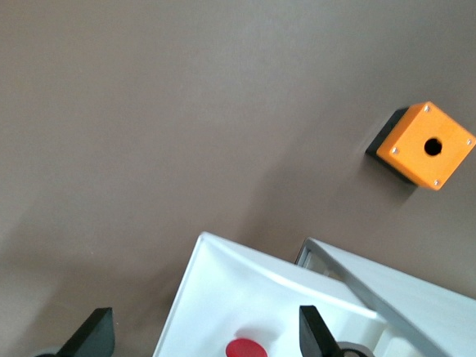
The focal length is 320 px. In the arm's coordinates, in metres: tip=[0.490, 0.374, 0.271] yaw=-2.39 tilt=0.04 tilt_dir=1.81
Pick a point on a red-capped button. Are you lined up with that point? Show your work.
Red-capped button: pixel (247, 355)
Where the gripper would land: (215, 247)
Offset right in the image ≈ 0.027 m
Offset up in the image ≈ -0.095 m
Image right, in the arm's axes = (cos(yaw), sin(yaw)) = (cos(-2.39), sin(-2.39)) = (-0.731, -0.683)
Image up, in the arm's axes = (-sin(yaw), cos(yaw)) = (0.683, -0.731)
Move = offset right × image right + offset up × image up = 0.027 × (-0.731, -0.683) + (-0.095) × (0.683, -0.731) = (-0.085, 0.051) m
Target = tip + move = (0.490, 0.374) + (-0.085, 0.051) = (0.405, 0.425) m
Length of the move = √((-0.085)² + 0.051²) = 0.099 m
Lined up (within 0.02 m)? 0.099 ≥ 0.02, so no
